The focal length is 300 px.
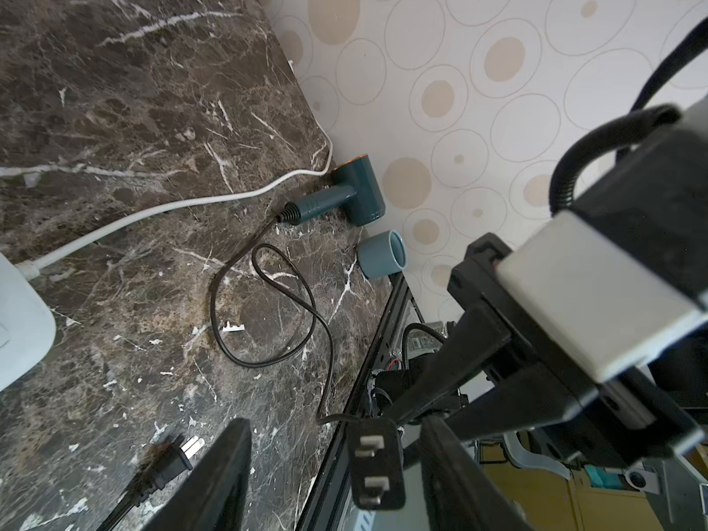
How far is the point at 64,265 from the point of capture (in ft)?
0.664

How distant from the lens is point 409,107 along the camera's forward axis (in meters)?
0.580

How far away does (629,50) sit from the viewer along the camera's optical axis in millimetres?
458

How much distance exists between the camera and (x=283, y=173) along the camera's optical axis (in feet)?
1.468

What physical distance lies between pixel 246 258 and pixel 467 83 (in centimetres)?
47.5

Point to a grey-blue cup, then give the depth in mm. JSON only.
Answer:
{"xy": [382, 255], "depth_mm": 552}

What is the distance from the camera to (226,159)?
14.12 inches

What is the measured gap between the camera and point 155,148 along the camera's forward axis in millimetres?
283

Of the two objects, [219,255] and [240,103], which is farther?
[240,103]

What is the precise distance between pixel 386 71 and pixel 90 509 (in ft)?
2.187

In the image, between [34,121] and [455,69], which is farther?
[455,69]

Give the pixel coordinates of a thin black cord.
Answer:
[292, 297]

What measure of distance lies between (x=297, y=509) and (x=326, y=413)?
4.03 inches

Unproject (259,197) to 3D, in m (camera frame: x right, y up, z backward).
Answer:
(-0.128, 0.086, -0.391)

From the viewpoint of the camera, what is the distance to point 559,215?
75 millimetres

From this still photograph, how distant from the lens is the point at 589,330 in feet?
0.222

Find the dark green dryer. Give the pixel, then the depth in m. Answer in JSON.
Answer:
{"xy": [353, 193], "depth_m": 0.534}

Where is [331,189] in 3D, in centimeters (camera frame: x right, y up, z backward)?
(-3.9, 11.8, -48.8)

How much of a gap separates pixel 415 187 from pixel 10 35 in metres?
0.586

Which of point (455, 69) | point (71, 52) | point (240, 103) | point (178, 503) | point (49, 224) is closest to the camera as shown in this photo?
point (178, 503)
